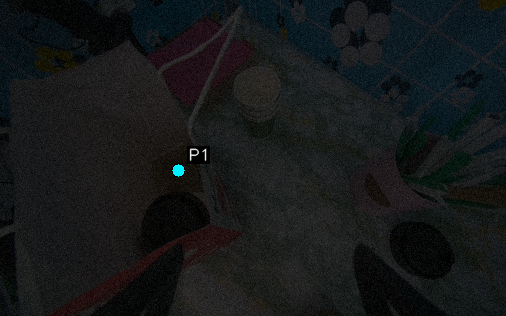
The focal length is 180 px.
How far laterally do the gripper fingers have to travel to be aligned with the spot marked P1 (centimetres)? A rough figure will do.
19 cm to the left
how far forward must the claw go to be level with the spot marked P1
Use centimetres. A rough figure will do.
28 cm
